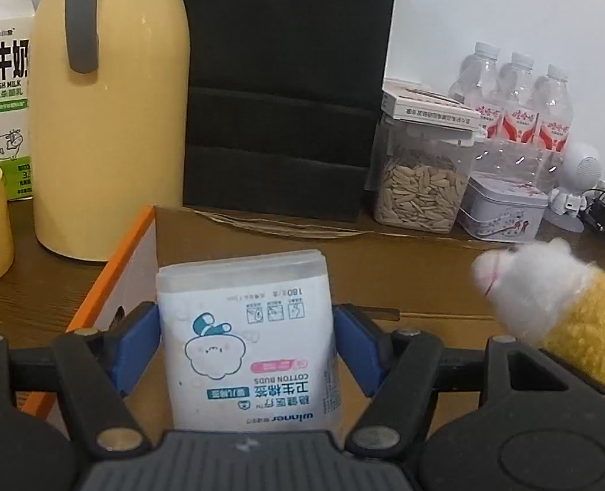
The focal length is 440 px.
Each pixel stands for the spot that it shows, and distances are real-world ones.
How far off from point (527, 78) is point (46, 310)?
61.6 centimetres

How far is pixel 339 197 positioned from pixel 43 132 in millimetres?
304

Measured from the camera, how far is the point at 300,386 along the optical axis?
13.1 cm

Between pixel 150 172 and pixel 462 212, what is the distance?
14.53 inches

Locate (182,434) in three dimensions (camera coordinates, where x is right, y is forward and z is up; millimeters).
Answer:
(-18, 62, -30)

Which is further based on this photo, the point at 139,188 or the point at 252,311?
the point at 139,188

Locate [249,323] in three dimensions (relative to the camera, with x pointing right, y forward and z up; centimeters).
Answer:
(-1.5, 13.0, -2.4)

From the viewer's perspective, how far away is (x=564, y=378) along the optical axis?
3.12 inches

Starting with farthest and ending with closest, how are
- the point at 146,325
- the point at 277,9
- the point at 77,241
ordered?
the point at 277,9
the point at 77,241
the point at 146,325

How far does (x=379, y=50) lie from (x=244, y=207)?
22.0 cm

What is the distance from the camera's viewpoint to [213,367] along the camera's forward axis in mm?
128

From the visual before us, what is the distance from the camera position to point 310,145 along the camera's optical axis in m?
0.446

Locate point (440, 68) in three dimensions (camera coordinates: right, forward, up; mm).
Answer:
(190, 531, 229)

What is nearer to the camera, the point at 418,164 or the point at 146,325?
the point at 146,325

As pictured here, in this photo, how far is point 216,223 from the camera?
290mm

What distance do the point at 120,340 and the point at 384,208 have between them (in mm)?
404

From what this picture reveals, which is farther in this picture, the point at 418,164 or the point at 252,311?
the point at 418,164

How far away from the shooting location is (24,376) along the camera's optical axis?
0.084 metres

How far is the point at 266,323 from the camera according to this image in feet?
0.427

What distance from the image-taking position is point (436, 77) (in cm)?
53.7

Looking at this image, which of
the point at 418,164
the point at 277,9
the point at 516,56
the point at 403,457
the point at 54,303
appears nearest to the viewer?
the point at 403,457

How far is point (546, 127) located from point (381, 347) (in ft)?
1.823

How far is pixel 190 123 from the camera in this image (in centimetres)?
43.0
